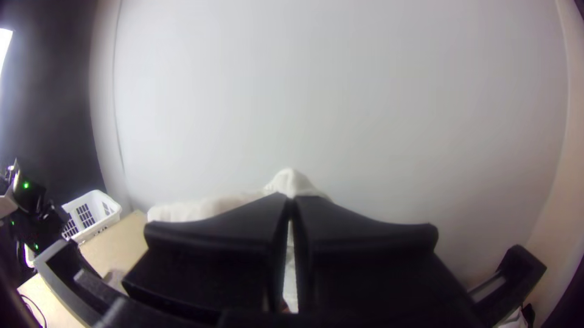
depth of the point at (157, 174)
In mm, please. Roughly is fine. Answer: 710 mm.
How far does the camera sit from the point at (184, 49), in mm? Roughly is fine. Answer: 538 mm.
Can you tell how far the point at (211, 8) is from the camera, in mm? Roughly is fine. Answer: 480 mm.
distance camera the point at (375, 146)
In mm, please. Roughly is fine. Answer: 426 mm.
